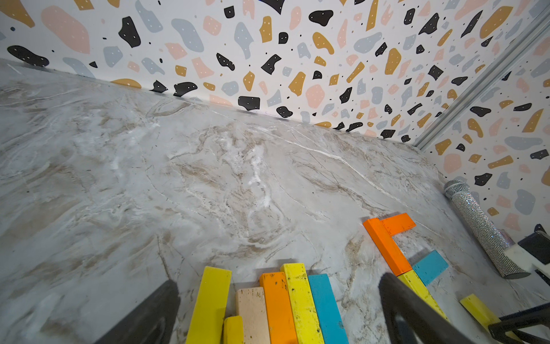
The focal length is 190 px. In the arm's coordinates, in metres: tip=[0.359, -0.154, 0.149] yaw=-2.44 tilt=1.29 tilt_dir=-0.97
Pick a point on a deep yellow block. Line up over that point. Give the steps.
Deep yellow block: pixel (209, 312)
Spot straight below the gripper: (230, 332)
Gap right in the image ≈ -0.020 m
Gap up in the image ≈ 0.017 m
Image right, in the arm's axes = (cos(yaw), sin(yaw)) = (cos(-2.44), sin(-2.44)) = (-0.764, -0.645)
Image up, in the arm's axes = (-sin(yaw), cos(yaw)) = (0.645, -0.764)
Move = gap right × image right + gap up × image up = -0.020 × (-0.764, -0.645) + 0.017 × (0.645, -0.764) = (0.026, 0.000) m
Goal = tip + move = (0.359, -0.154) + (0.026, 0.000) = (0.385, -0.154) m
Length of the move = √(0.026² + 0.000²) = 0.026 m
Lined up before moving (within 0.02 m)? 0.026 ≥ 0.02, so no
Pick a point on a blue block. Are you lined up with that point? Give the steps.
Blue block: pixel (331, 323)
Spot straight below the gripper: (230, 332)
Gap right in the image ≈ 0.113 m
Gap up in the image ≈ 0.016 m
Image right, in the arm's axes = (cos(yaw), sin(yaw)) = (cos(-2.44), sin(-2.44)) = (-0.764, -0.645)
Image up, in the arm's axes = (-sin(yaw), cos(yaw)) = (0.645, -0.764)
Move = gap right × image right + gap up × image up = 0.113 × (-0.764, -0.645) + 0.016 × (0.645, -0.764) = (-0.076, -0.085) m
Goal = tip + move = (0.359, -0.154) + (-0.076, -0.085) = (0.283, -0.239) m
Length of the move = √((-0.076)² + (-0.085)²) = 0.114 m
Lined up (within 0.02 m)? 0.114 ≥ 0.02, so no
